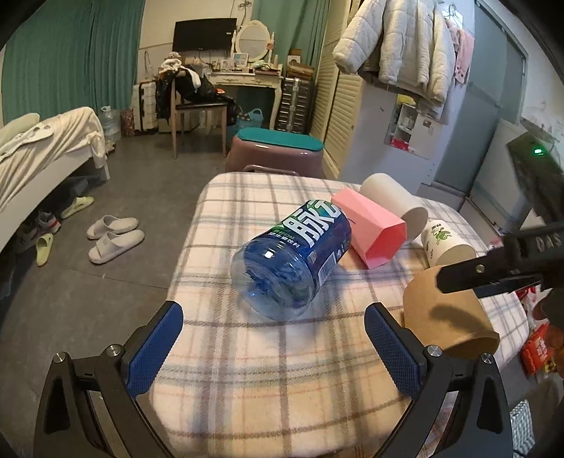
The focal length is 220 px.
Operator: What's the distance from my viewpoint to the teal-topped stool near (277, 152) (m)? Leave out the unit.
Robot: 0.684
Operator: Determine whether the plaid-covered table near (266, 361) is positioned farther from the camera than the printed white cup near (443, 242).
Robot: no
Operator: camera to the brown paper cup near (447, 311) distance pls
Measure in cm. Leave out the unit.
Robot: 12.9
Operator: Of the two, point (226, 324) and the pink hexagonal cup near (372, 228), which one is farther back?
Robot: pink hexagonal cup near (372, 228)
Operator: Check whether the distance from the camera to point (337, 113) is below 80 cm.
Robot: no
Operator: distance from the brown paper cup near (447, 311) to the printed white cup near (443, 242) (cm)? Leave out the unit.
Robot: 13.6
